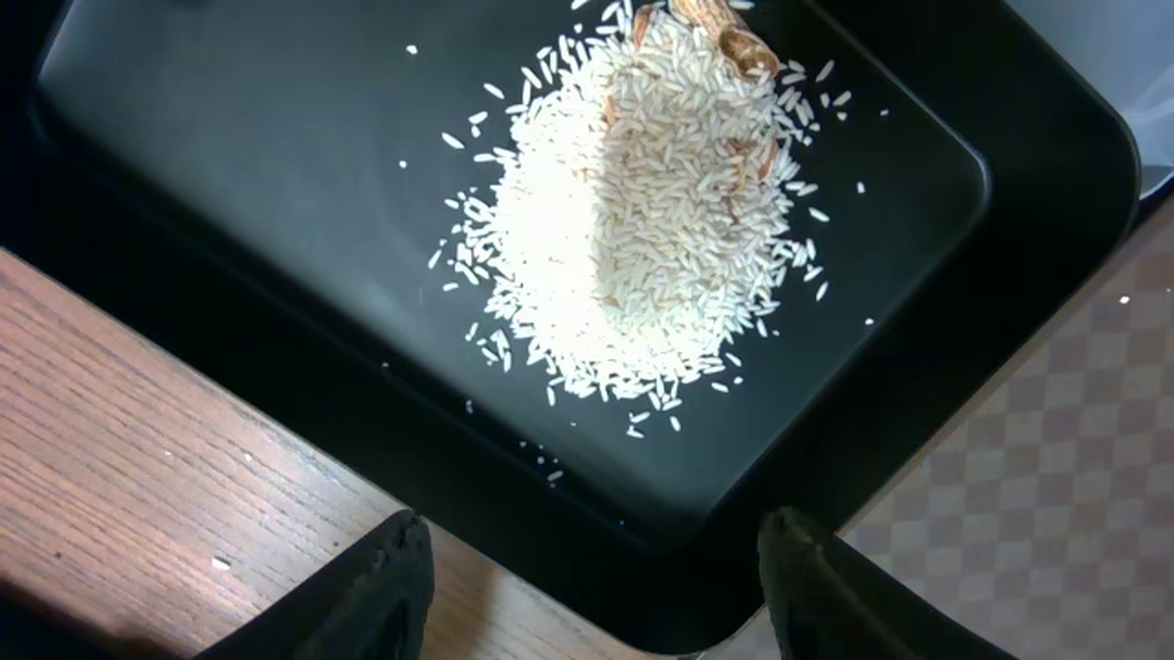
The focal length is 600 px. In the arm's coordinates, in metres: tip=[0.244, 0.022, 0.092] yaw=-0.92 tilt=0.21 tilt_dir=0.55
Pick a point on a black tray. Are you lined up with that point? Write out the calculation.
Black tray: pixel (226, 213)
Spot straight below the gripper: (582, 359)
Gap right in the image ≈ -0.110 m
Gap up in the image ≈ 0.046 m
Image right, in the arm's axes = (cos(yaw), sin(yaw)) = (cos(-0.92), sin(-0.92)) = (0.606, -0.796)
Image up, in the arm's axes = (-sin(yaw), cos(yaw)) = (0.796, 0.606)
Move = gap right × image right + gap up × image up = -0.110 × (0.606, -0.796) + 0.046 × (0.796, 0.606) = (-0.030, 0.115) m
Target = tip + move = (0.244, 0.022) + (-0.030, 0.115) = (0.214, 0.137) m
Distance to move = √((-0.030)² + 0.115²) = 0.119 m
Lined up (within 0.02 m)? 0.119 ≥ 0.02, so no
